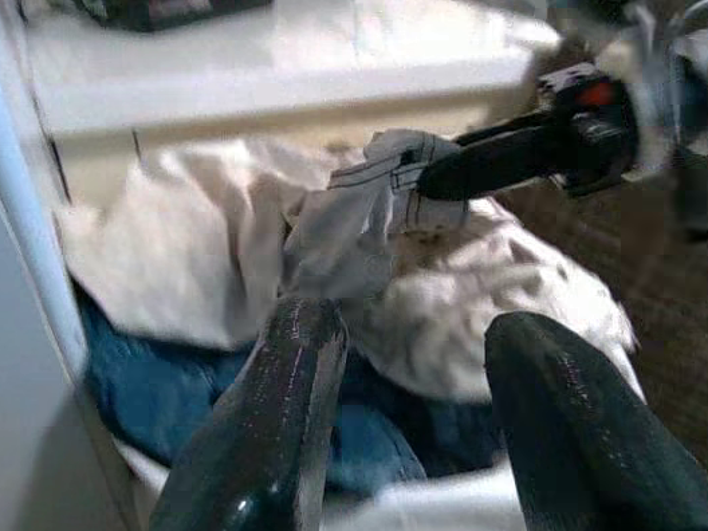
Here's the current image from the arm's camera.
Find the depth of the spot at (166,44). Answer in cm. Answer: 50.8 cm.
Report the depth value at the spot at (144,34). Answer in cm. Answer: 52.5 cm.
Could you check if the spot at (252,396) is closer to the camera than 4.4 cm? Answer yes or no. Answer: No.
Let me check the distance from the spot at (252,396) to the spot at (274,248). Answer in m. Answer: 0.263 m.
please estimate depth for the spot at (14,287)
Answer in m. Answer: 0.230 m.
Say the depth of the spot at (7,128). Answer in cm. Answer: 20.2 cm.
